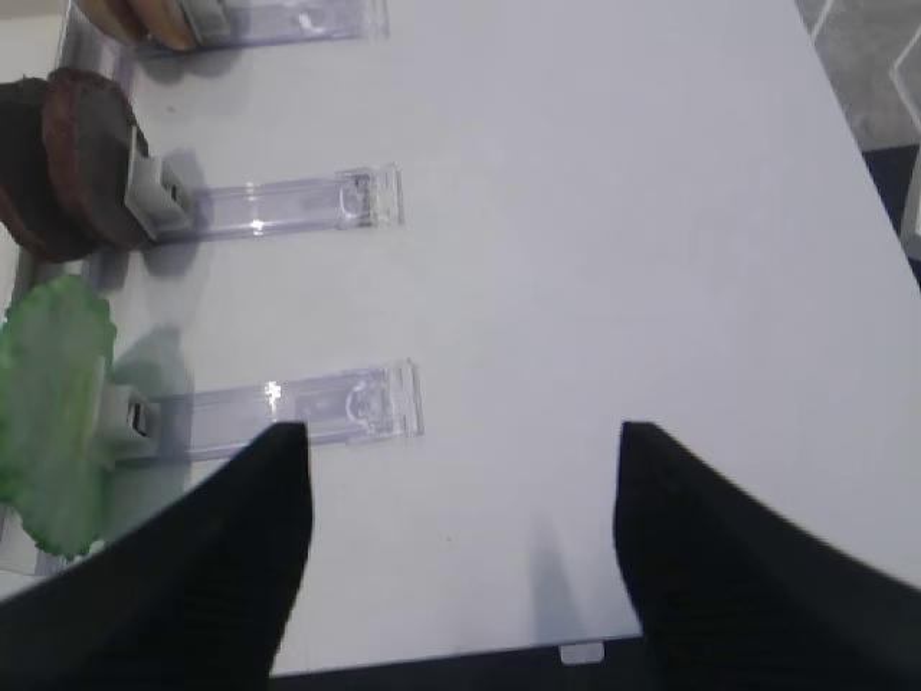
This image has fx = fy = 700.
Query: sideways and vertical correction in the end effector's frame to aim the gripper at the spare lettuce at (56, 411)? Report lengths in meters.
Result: It's 0.159 m left and 0.066 m down in the gripper's frame.
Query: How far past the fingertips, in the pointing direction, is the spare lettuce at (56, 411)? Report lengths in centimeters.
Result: Around 14.2 cm forward.
